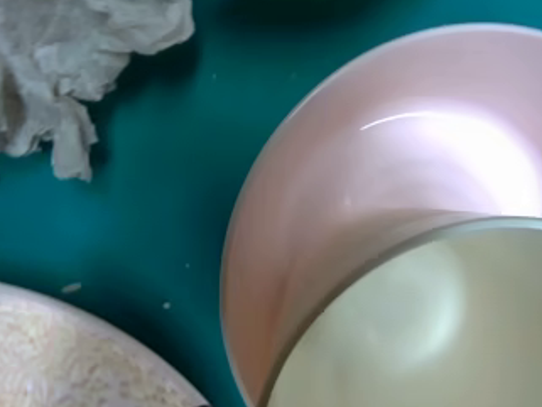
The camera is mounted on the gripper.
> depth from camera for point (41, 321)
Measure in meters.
Approximately 0.150m.
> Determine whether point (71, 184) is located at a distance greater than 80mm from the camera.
Yes.
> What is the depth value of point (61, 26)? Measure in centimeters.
Approximately 12.5cm.
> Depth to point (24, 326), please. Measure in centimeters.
Approximately 15.1cm.
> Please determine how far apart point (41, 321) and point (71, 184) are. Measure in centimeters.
Approximately 3.9cm.
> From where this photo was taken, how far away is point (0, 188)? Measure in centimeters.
Approximately 16.3cm.
